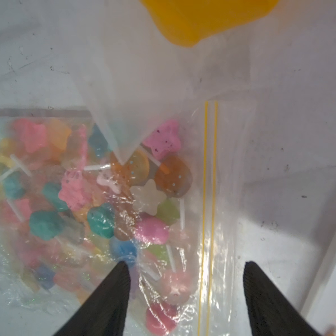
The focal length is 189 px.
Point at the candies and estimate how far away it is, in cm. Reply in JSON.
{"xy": [98, 221], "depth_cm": 12.8}
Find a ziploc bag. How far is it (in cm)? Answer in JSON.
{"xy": [223, 174], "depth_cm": 11.5}
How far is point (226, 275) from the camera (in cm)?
12.6
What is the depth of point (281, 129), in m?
0.102
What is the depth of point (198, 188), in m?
0.121
